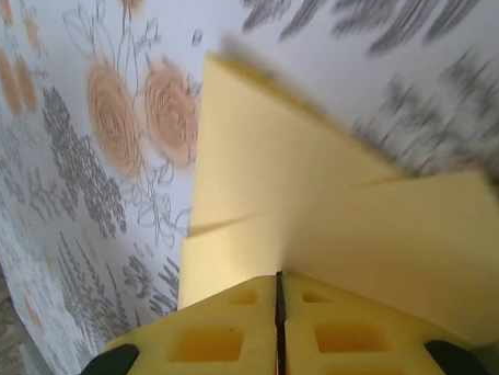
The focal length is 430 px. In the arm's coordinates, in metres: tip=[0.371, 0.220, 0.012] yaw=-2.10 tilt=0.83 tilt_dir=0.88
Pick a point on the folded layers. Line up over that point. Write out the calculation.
Folded layers: pixel (285, 186)
Where the gripper would land: (289, 289)
Gap right in the image ~ 0.001 m
Gap up in the image ~ 0.026 m
Image right, in the arm's axes = (cos(yaw), sin(yaw)) = (cos(-2.10), sin(-2.10)) = (-0.505, -0.863)
Image up, in the arm's axes = (-sin(yaw), cos(yaw)) = (0.863, -0.505)
Move = gap right * image right + gap up * image up = 0.001 * (-0.505, -0.863) + 0.026 * (0.863, -0.505) = (0.022, -0.014) m
New position = tip + move = (0.371, 0.220) + (0.022, -0.014) = (0.393, 0.206) m
Length of the move = sqrt(0.022**2 + (-0.014)**2) = 0.026 m
Already lined up (within 0.02 m)? 0.026 >= 0.02, so no
